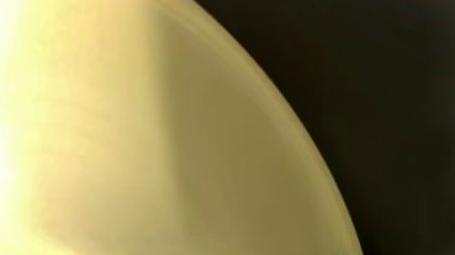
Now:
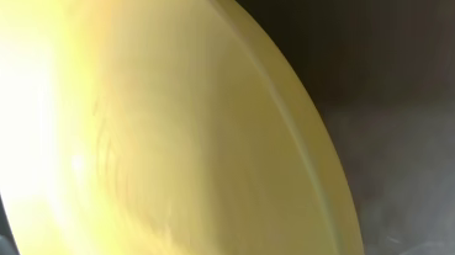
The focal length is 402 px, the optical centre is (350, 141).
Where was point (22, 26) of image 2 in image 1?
out of view
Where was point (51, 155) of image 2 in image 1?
out of view
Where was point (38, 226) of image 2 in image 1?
out of view
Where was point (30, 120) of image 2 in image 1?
out of view
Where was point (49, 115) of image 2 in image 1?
out of view
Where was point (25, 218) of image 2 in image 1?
out of view
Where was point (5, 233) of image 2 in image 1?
out of view
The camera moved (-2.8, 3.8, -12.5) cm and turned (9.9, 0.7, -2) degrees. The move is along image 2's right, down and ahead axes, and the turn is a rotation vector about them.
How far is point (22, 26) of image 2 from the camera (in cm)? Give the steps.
Same point in image 1: out of view, so can't triangulate
Estimated depth ≈ 14.3 cm
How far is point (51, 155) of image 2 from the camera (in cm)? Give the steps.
Same point in image 1: out of view, so can't triangulate
Estimated depth ≈ 16.2 cm
